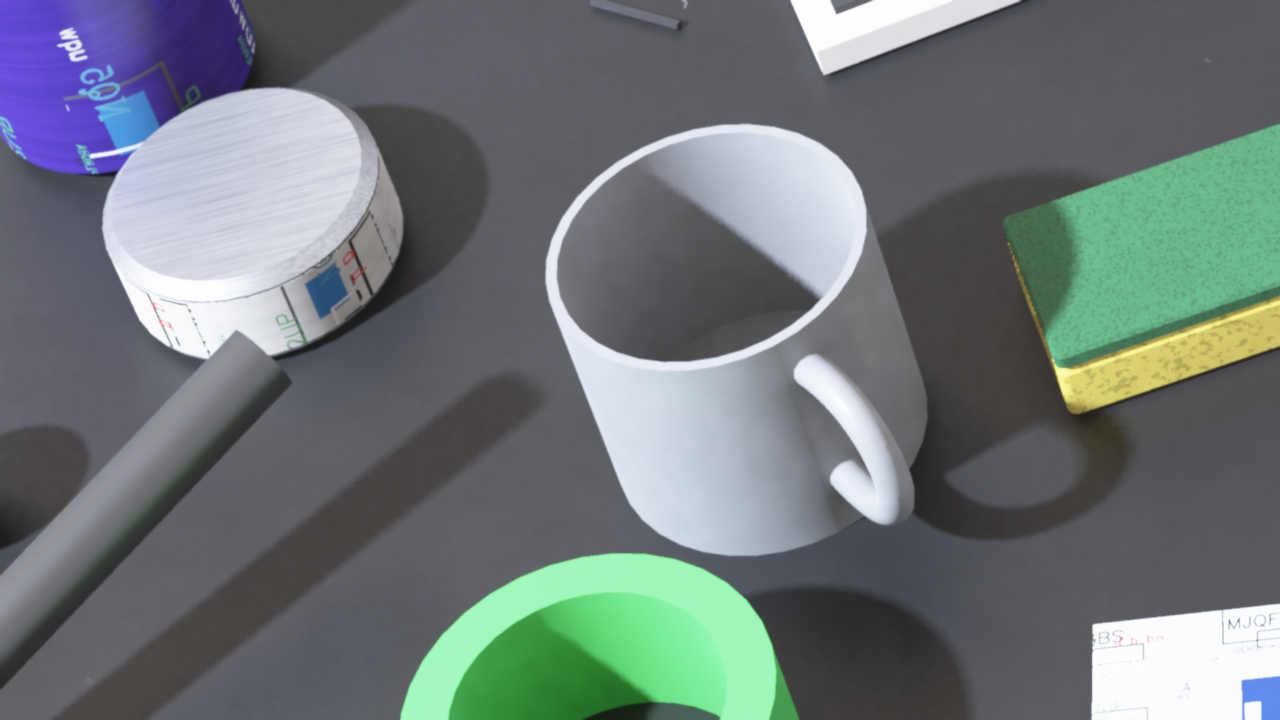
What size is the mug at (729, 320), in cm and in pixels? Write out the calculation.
Real size: about 11.9 cm
Opposite edges: (670, 137), (802, 545)
Size in the image = sqrt((802 - 670)^2 + (545 - 137)^2) = 429 px
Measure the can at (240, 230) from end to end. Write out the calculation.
Real size: about 8.4 cm
Opposite edges: (124, 284), (384, 164)
Size in the image = sqrt((384 - 124)^2 + (284 - 164)^2) = 286 px
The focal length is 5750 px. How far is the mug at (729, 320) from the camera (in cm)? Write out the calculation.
Distance from the camera = focal length * real size / size in the image = 5750 * 11.9 / 429 = 159.5 cm
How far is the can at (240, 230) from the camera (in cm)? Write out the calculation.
Distance from the camera = focal length * real size / size in the image = 5750 * 8.4 / 286 = 168.9 cm
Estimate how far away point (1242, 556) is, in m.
1.549
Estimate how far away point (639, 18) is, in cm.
174.5
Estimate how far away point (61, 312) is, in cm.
172.5
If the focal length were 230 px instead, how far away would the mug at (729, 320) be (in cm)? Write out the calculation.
Distance from the camera = focal length * real size / size in the image = 230 * 11.9 / 429 = 6.4 cm
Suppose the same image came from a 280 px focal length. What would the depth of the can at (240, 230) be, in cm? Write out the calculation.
Distance from the camera = focal length * real size / size in the image = 280 * 8.4 / 286 = 8.2 cm
